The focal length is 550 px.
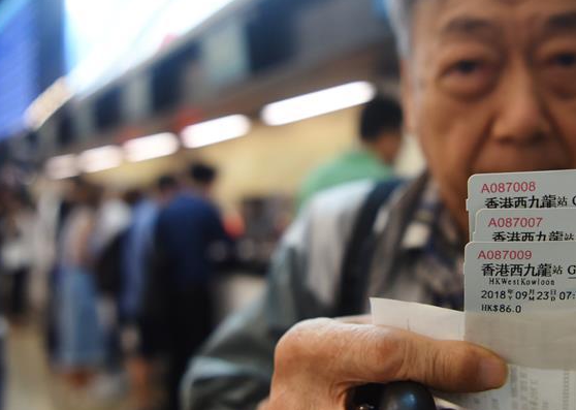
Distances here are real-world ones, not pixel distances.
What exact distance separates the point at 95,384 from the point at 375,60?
2.77 m

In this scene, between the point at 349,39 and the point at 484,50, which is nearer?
the point at 484,50

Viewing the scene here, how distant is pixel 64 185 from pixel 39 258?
93cm

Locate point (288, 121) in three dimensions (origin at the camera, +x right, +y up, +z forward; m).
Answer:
(0.01, 0.86, 5.70)

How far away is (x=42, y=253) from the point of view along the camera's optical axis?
449 cm

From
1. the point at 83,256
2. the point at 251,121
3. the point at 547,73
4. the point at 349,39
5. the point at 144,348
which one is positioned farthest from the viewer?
the point at 251,121

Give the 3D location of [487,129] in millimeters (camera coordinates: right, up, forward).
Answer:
(204, 77, 545)

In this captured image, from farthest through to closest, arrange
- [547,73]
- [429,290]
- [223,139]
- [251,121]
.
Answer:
[223,139], [251,121], [429,290], [547,73]

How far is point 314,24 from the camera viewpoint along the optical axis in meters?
2.57

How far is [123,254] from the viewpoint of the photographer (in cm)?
350

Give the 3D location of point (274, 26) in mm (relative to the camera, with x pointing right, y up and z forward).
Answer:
(-66, 905, 2811)

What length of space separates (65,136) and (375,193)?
544 millimetres

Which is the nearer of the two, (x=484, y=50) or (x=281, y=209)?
(x=484, y=50)

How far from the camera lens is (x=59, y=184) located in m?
3.83

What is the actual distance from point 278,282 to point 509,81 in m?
0.44

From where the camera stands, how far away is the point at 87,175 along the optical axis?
13.2 ft

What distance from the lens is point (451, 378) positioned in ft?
1.25

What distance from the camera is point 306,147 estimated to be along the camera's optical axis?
5863 millimetres

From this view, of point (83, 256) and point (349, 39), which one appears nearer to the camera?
point (349, 39)

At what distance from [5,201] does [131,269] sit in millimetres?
1366

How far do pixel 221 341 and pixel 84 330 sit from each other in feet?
11.1

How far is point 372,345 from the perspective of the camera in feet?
1.30

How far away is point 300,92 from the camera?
3603mm
